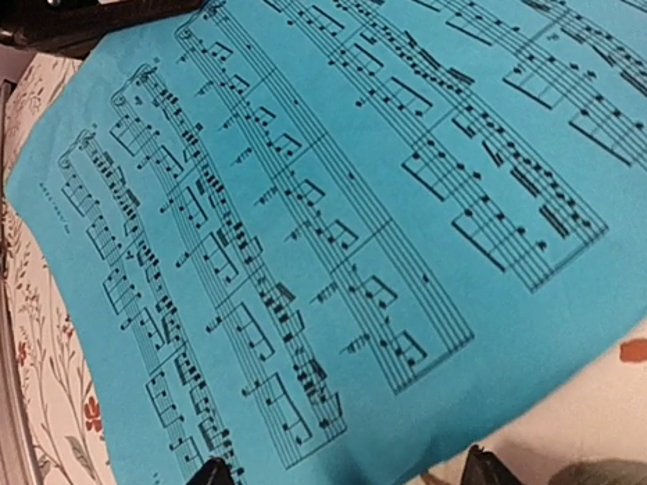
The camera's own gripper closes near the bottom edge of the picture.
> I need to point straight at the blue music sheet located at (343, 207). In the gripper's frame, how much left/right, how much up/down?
1 mm to the left; 37 mm up
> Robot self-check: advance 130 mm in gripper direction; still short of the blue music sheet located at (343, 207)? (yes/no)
no
